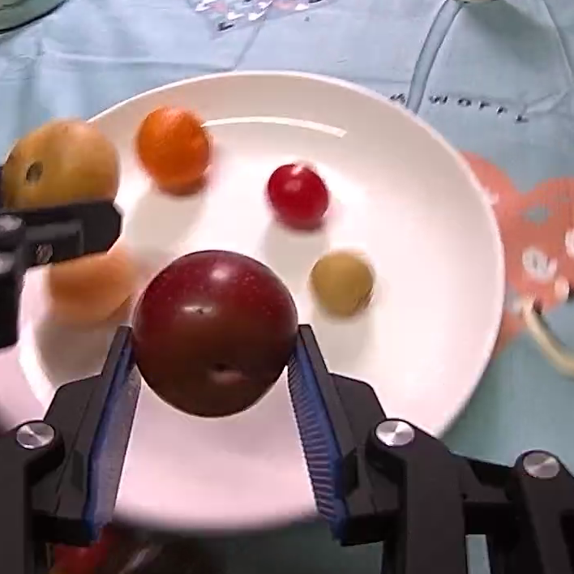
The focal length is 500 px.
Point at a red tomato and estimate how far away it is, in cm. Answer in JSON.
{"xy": [297, 191], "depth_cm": 24.2}
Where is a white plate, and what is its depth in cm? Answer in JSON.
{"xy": [410, 202], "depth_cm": 24.8}
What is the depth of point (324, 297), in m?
0.211
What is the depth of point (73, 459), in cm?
7.5
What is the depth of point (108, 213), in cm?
15.7
